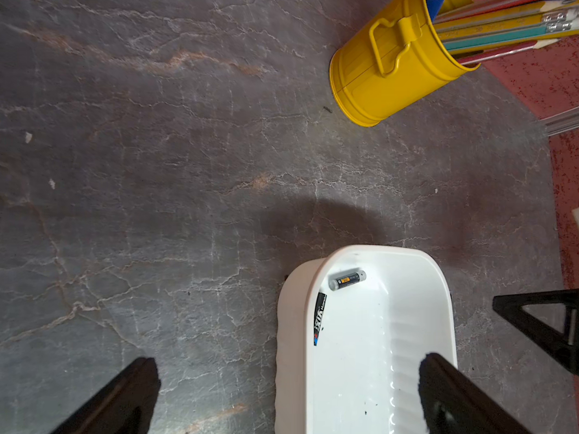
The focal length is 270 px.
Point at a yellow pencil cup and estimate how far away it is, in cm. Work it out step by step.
Pixel: (394, 64)
Opposite edges: (332, 90), (434, 29)
Span in pixels = sqrt((434 - 332)**2 + (90 - 29)**2) = 119 px
Actual span ~ 10.9 cm
Depth = focal length * actual span / span in pixels = 270 * 10.9 / 119 = 24.7 cm
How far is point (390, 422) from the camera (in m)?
0.28
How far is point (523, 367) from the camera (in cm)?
44.4
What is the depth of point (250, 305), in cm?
22.3
